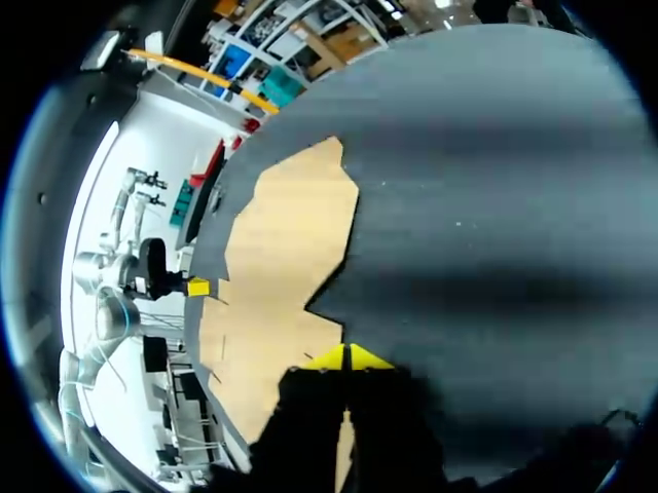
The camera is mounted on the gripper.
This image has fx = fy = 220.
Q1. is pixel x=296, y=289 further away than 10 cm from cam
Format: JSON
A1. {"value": true}

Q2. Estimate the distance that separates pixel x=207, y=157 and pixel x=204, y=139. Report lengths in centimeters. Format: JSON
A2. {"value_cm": 218.2}

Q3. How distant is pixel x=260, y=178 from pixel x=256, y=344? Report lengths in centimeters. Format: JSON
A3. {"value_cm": 26.1}

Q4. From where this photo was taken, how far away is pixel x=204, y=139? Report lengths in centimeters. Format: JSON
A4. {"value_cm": 236.1}

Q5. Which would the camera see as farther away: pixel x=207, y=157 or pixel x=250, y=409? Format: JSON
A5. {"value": "pixel x=207, y=157"}

